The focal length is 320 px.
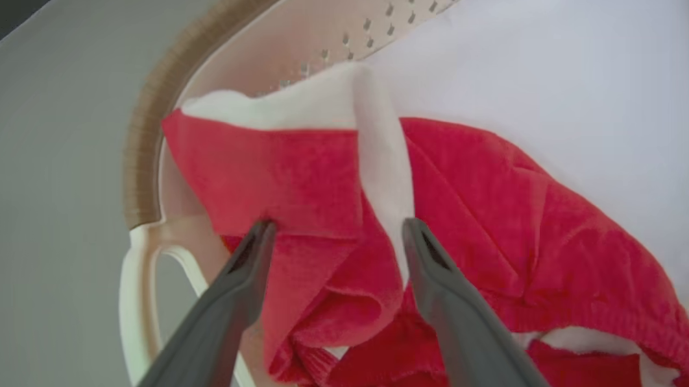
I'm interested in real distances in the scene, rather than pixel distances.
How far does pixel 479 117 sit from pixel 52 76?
39.7 cm

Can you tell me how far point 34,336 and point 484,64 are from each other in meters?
0.471

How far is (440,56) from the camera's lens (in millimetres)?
185

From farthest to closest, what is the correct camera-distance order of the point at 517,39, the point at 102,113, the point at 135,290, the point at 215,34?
the point at 102,113
the point at 517,39
the point at 215,34
the point at 135,290

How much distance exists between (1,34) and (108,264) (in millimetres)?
280

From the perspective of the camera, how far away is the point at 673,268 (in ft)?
0.555

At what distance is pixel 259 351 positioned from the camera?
0.133m

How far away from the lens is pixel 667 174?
174 millimetres

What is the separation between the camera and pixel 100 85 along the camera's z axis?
0.962 feet

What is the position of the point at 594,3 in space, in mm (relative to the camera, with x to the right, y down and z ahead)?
(136, -103, 172)

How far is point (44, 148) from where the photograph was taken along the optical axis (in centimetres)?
29.9

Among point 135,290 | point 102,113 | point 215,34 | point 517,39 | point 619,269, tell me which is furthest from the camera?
point 102,113

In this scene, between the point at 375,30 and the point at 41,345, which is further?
the point at 41,345

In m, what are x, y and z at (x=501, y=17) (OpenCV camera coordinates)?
(0.087, -0.098, 0.179)

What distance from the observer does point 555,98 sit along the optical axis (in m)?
0.180

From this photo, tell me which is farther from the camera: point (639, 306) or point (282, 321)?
point (639, 306)

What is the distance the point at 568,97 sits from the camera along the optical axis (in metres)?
0.179

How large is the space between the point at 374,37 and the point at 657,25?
0.152m

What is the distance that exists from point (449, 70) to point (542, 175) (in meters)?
0.076

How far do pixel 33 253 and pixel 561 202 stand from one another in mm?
452

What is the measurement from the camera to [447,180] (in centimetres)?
17.0

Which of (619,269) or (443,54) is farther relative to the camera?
(443,54)

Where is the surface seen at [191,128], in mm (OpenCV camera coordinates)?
(-57, -24, 116)
